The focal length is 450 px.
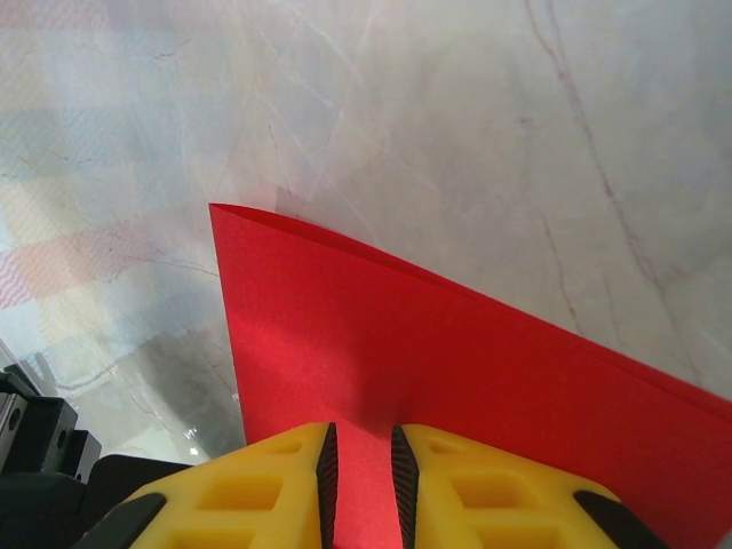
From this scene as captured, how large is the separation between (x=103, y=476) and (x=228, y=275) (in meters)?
0.066

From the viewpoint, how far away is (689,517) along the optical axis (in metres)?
0.059

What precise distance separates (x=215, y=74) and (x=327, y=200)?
0.121 feet

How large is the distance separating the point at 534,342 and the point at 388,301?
2.5 cm

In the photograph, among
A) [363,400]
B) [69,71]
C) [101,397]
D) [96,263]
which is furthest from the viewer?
[101,397]

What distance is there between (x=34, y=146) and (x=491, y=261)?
7.74 inches

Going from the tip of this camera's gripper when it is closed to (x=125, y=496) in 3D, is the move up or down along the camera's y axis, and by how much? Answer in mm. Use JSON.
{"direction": "down", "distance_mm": 24}

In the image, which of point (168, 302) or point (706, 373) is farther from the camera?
point (168, 302)

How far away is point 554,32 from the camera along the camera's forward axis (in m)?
0.050

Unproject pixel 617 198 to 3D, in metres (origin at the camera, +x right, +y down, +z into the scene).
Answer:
(0.030, -0.009, 0.052)

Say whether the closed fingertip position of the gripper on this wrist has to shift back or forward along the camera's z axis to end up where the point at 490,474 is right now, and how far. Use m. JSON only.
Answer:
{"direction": "back", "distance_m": 0.024}

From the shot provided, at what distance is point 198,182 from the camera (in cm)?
10.9

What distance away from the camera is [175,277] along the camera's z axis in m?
0.136

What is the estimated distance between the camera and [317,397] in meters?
0.103

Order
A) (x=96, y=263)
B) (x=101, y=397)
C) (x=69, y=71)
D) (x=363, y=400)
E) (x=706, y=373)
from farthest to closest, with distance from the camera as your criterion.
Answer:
(x=101, y=397) > (x=96, y=263) > (x=69, y=71) > (x=363, y=400) > (x=706, y=373)

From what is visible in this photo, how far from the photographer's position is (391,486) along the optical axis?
0.098 metres

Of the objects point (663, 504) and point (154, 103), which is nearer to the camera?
point (663, 504)

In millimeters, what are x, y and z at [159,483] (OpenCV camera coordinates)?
(-30, 31, 66)

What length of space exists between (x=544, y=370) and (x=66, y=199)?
187 millimetres

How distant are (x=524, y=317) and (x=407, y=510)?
0.042 meters

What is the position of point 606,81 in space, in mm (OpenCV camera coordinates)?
(27, -21, 49)

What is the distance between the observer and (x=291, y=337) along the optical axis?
100mm

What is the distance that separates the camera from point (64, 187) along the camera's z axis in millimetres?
173

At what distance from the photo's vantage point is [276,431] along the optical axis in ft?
0.402

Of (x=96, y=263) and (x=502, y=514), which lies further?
(x=96, y=263)

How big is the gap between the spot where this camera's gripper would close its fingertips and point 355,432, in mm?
7

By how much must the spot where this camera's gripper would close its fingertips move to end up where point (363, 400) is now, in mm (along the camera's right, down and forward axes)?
(-1, -9, 1)
